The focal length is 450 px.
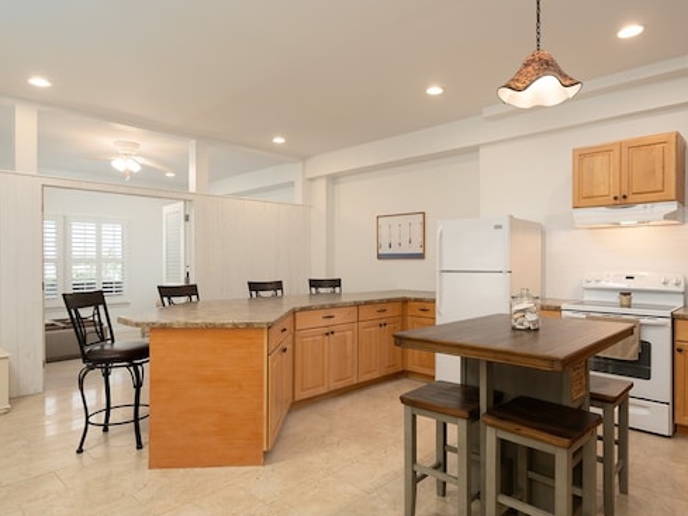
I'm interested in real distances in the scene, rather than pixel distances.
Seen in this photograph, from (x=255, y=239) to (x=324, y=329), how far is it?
2462 millimetres

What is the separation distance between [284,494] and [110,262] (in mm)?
7063

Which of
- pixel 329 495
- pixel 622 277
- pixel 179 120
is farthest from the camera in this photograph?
pixel 179 120

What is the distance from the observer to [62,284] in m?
7.64

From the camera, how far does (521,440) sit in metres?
1.69

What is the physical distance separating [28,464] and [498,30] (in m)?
4.03

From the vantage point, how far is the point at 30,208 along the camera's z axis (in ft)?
14.7

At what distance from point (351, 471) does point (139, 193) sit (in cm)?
383

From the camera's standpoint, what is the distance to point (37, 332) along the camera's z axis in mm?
4460

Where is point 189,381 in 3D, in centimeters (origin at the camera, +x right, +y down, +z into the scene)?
(-91, 74, 271)

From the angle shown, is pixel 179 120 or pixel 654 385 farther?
pixel 179 120

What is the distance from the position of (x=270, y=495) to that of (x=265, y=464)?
15.2 inches

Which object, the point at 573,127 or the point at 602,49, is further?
the point at 573,127

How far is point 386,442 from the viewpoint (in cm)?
303

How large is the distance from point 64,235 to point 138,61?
5.24m

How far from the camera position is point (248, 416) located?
2.73 metres

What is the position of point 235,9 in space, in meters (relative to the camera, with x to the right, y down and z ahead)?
(-0.65, -1.52, 2.84)

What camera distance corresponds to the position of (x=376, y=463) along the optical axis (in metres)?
2.71

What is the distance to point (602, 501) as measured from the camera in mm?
2122

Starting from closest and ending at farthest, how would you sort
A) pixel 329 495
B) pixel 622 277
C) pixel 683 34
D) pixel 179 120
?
pixel 329 495 → pixel 683 34 → pixel 622 277 → pixel 179 120

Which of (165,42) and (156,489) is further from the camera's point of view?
(165,42)

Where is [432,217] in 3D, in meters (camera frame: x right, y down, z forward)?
(1.08, -0.49, 5.34)

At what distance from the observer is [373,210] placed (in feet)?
19.7
